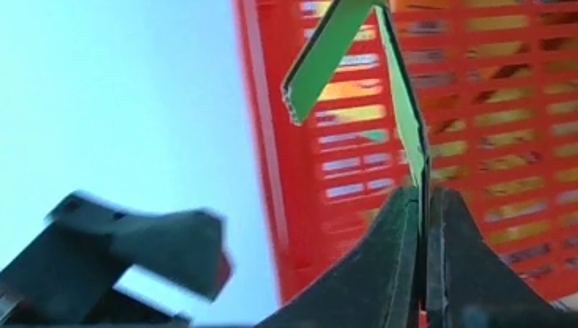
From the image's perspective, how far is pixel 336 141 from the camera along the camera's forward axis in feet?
1.327

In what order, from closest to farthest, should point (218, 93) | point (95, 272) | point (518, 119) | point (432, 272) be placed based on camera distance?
point (432, 272) → point (95, 272) → point (518, 119) → point (218, 93)

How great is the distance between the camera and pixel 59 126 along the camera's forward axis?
90.9 cm

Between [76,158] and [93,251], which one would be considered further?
[76,158]

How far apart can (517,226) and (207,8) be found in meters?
0.575

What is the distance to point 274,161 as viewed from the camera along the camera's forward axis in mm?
392

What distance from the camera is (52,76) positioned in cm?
90.1

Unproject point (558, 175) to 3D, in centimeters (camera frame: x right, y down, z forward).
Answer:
(17.5, 0.9, 41.8)

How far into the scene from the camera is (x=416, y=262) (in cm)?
9.6

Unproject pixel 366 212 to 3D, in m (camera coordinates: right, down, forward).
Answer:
(0.048, 0.029, 0.409)

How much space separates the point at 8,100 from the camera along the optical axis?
90.8cm

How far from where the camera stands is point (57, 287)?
382 millimetres

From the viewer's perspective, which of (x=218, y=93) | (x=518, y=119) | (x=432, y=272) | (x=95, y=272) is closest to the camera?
(x=432, y=272)

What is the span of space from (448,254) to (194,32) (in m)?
0.820

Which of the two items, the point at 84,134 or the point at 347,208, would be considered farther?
the point at 84,134

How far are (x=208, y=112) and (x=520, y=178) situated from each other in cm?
54.7

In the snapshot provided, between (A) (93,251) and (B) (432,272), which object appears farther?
(A) (93,251)

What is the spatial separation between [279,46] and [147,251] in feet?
0.423

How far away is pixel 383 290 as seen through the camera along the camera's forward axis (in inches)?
3.38

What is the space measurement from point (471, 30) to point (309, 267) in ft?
0.566

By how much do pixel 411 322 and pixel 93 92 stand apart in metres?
0.869

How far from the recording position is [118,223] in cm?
37.6

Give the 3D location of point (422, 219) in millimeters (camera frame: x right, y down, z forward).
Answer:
(23, 10, 114)
